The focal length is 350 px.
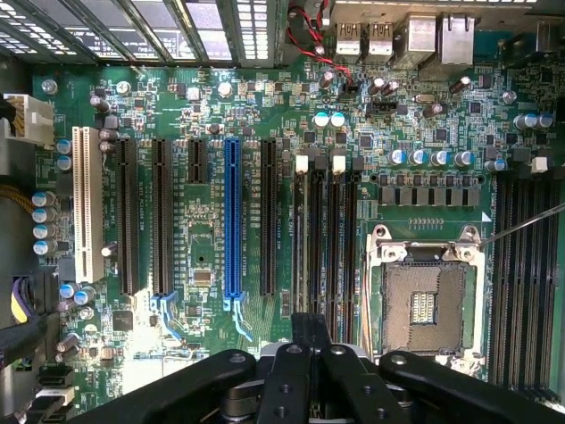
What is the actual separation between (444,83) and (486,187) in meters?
0.068

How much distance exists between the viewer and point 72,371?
0.674 feet

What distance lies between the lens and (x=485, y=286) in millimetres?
216

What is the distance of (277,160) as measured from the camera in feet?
0.672

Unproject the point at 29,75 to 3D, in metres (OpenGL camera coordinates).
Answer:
(-0.144, 0.078, -0.198)

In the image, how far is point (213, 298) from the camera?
210 millimetres

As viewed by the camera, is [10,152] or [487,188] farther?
[487,188]

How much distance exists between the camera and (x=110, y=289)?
0.680 feet

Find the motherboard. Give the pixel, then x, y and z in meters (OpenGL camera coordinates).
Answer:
(211, 177), at (-0.042, 0.020, -0.207)

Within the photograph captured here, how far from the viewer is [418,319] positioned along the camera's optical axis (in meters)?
0.213

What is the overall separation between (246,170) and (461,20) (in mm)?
137

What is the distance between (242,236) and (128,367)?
0.346 feet

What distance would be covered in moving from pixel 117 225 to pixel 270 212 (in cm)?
8.9

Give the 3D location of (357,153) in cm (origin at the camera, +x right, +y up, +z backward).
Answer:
(4.4, 3.4, -20.9)

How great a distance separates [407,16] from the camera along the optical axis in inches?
7.08

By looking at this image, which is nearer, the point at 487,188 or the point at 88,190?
the point at 88,190

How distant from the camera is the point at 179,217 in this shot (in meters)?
0.207
